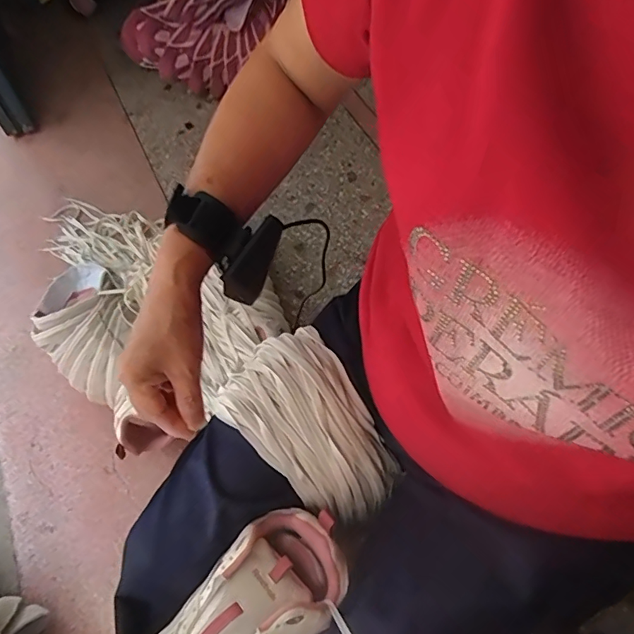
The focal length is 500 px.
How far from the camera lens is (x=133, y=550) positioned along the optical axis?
0.46 meters

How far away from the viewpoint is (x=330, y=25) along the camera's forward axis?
30.5 cm

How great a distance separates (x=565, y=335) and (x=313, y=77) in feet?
0.95

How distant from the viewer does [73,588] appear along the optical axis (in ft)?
2.58

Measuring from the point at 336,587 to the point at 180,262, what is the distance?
310 millimetres

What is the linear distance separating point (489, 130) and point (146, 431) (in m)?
0.77

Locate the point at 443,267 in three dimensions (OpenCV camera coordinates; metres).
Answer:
(0.059, -0.023, 0.244)

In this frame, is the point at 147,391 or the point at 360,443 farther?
the point at 360,443

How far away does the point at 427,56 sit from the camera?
0.22m

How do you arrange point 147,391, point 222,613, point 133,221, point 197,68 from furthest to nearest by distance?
point 197,68
point 133,221
point 222,613
point 147,391

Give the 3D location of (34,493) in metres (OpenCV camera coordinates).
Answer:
(-0.541, 0.337, 0.893)

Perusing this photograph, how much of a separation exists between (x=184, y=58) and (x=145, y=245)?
0.68m

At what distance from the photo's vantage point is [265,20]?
1465 millimetres

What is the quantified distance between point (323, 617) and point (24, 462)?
78.7 cm

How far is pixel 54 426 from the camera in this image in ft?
3.15

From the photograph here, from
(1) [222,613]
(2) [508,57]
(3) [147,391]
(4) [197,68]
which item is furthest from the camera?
(4) [197,68]

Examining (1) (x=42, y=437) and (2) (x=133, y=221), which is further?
(2) (x=133, y=221)

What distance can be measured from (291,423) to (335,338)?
0.11m

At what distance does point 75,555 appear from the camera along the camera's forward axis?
2.665ft

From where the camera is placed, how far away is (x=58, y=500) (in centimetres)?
87.4

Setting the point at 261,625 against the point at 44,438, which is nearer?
the point at 261,625

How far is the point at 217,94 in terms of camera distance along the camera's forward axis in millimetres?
1467

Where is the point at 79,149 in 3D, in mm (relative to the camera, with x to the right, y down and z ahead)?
(-636, -445, 1315)
